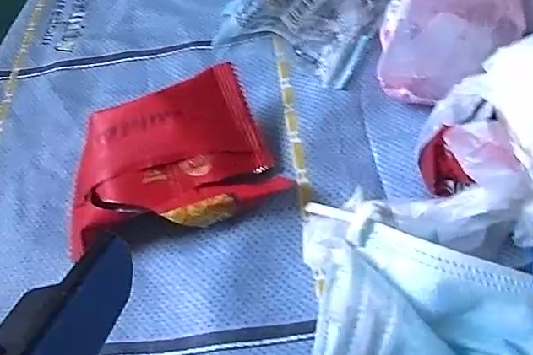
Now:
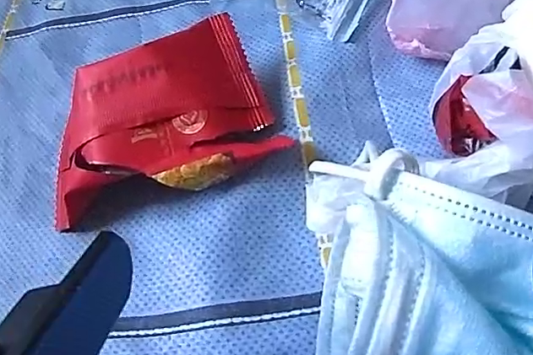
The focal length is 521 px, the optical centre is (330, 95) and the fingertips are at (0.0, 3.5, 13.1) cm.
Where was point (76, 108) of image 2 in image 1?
[90, 150]
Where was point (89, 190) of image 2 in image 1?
[103, 226]
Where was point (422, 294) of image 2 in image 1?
[388, 332]
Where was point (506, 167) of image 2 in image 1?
[484, 207]
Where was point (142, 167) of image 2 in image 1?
[152, 206]
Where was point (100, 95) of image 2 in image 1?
[113, 139]
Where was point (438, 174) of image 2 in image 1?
[421, 216]
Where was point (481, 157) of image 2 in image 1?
[461, 198]
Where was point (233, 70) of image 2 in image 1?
[235, 116]
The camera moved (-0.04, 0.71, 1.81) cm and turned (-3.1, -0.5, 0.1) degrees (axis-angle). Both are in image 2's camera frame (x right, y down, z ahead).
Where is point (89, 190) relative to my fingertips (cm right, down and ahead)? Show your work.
In image 1: (103, 226)
Lens distortion: large, but it mostly cancels out here
Corrected for the turn = (103, 226) rotated by (3.1, 0.5, -0.1) degrees = (111, 196)
Shift in x = 111 − 89 = 22 px
Pixels from centre = 111 − 330 = -219 px
Depth = (focal length × move right − pixels from centre × move ahead) ÷ shift = (521 × (-0.04) − (-219) × 1.81) ÷ 22 = (-20.84 − (-396.39)) ÷ 22 = 375.55 ÷ 22 = 17.1 cm
Right of the camera ≈ -8.7 cm
Down from the camera ≈ 3.4 cm
Offset = (right, down, depth) − fingertips = (-8.7, 3.4, 17.1) − (0.0, 3.5, 13.1) = (-8.7, -0.1, 4.0) cm
Would closing now pinch that exact spot? no
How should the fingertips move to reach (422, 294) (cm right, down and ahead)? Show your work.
In image 1: (388, 332)
Lens distortion: too large to triangulate
Depth by eye ≈ 11.7 cm
Right of the camera ≈ 2.2 cm
Down from the camera ≈ 4.8 cm
Offset = (right, down, depth) − fingertips = (2.2, 4.8, 11.7) − (0.0, 3.5, 13.1) = (2.2, 1.3, -1.4) cm
Would closing now pinch that exact spot? maybe
